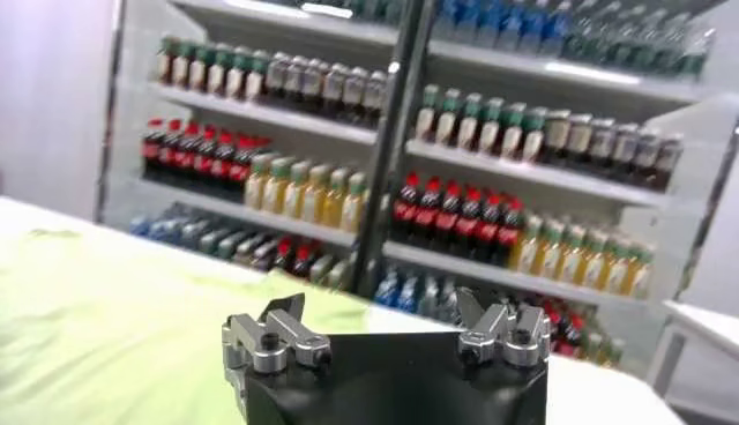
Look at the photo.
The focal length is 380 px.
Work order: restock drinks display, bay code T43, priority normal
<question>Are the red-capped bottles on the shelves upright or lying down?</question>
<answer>The red-capped bottles are standing upright.</answer>
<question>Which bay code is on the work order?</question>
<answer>The bay code is T43.</answer>
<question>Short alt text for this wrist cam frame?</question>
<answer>Gripper facing shelves of bottled drinks</answer>
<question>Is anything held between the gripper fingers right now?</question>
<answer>No, there's nothing between the gripper fingers.</answer>
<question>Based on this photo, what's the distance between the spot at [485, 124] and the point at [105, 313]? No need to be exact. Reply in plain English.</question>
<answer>Just about 33 inches.</answer>
